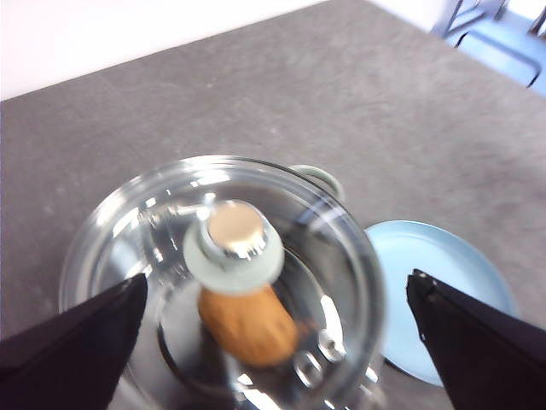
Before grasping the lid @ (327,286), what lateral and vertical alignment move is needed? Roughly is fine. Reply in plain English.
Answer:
Along its own axes, the gripper should go toward the lid @ (327,286) by 5 centimetres right and 13 centimetres down.
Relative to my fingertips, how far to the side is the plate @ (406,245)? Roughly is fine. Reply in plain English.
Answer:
Laterally, the plate @ (406,245) lies away from the gripper tips by 17 centimetres right.
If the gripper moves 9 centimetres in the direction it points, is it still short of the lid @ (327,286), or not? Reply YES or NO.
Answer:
YES
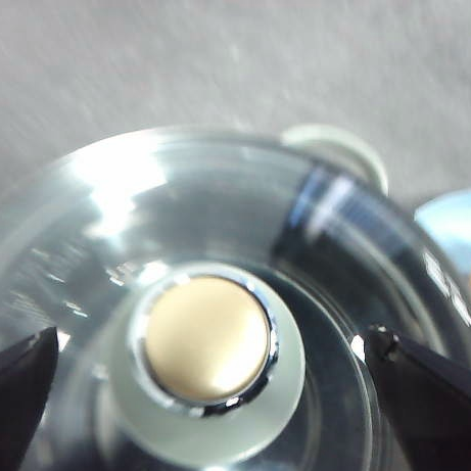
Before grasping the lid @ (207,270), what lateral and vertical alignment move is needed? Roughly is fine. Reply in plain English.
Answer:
Along its own axes, the gripper should go toward the lid @ (207,270) by 0 centimetres left and 1 centimetre up.
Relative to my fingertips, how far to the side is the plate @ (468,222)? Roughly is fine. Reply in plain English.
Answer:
Laterally, the plate @ (468,222) lies away from the gripper tips by 20 centimetres right.
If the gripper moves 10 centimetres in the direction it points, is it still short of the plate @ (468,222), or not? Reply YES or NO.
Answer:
YES
